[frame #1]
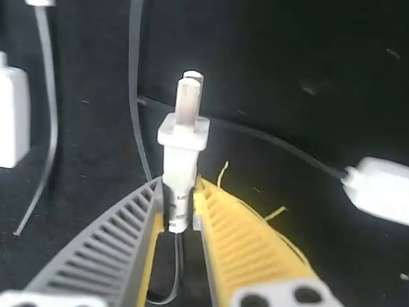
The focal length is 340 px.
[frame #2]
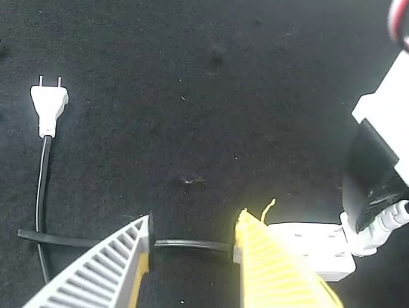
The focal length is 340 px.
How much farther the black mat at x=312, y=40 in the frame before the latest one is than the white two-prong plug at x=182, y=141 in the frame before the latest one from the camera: 48 millimeters.
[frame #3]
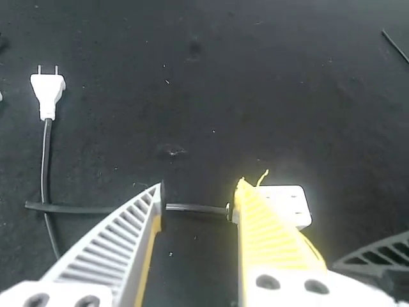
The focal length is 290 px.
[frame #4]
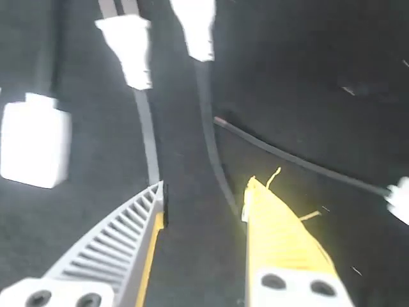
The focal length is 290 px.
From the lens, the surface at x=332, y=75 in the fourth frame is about 180 millimeters away.
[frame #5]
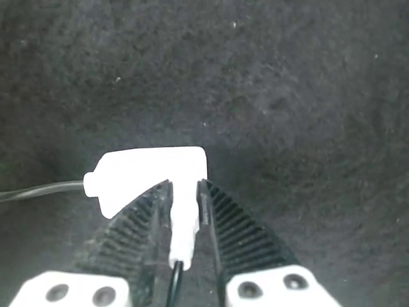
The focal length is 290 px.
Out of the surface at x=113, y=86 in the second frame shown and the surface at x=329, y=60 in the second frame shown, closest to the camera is the surface at x=113, y=86 in the second frame shown.
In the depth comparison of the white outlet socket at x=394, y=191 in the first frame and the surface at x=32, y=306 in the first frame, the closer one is the surface at x=32, y=306 in the first frame.
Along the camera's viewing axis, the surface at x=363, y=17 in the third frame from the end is 414 millimeters out.
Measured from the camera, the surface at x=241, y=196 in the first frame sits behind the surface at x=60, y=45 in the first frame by 50 millimeters.
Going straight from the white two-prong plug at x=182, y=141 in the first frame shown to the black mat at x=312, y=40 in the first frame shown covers 91 millimeters.
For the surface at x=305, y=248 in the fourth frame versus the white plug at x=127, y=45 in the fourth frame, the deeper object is the white plug at x=127, y=45 in the fourth frame.
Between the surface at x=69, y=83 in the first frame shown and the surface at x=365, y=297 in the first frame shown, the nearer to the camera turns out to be the surface at x=69, y=83 in the first frame shown.
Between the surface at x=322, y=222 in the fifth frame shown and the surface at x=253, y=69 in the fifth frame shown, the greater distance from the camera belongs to the surface at x=322, y=222 in the fifth frame shown.
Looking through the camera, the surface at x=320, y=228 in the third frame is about 216 millimeters away.
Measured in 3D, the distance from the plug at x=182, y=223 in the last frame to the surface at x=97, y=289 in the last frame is 53 millimeters.
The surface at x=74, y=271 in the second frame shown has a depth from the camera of 92 millimeters.
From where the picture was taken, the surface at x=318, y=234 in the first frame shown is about 226 millimeters away.
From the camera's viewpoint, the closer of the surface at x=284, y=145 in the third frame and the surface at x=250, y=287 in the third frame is the surface at x=250, y=287 in the third frame.
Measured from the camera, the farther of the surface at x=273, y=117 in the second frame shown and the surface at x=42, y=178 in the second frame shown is the surface at x=273, y=117 in the second frame shown.
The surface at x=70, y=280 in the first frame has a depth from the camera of 82 millimeters.
